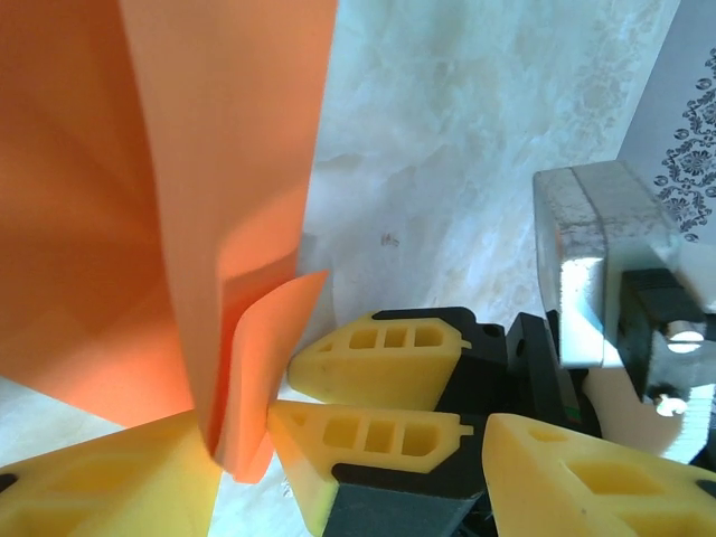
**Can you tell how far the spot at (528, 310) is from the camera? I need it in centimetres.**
43.5cm, roughly.

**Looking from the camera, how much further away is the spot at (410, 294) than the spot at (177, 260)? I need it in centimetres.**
It's 11.3cm farther away.

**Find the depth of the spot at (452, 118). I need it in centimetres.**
The depth is 18.6cm.

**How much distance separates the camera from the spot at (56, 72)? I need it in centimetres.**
The spot at (56, 72) sits about 7.6cm away.

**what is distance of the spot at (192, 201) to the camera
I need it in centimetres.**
It's about 10.2cm away.

